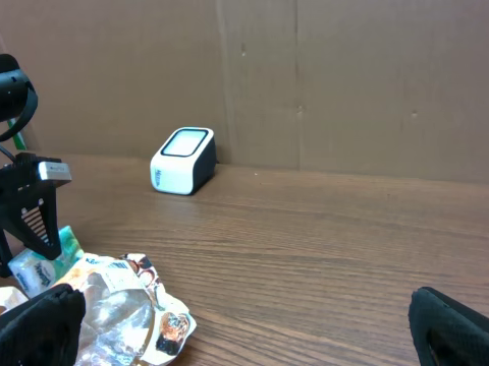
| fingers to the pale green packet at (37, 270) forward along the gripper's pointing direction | 19 cm |
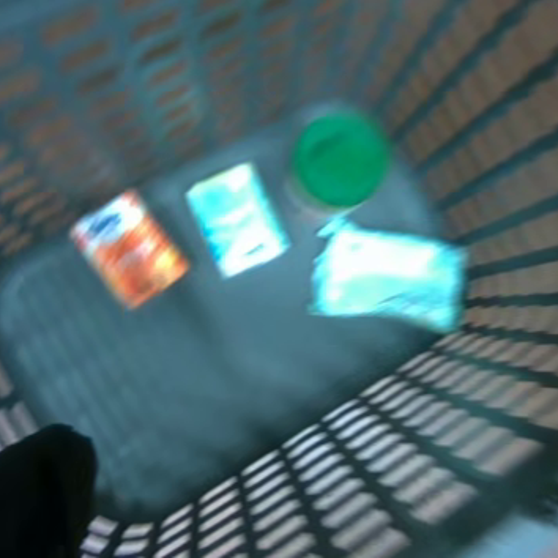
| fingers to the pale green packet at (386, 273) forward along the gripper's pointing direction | 31 cm |
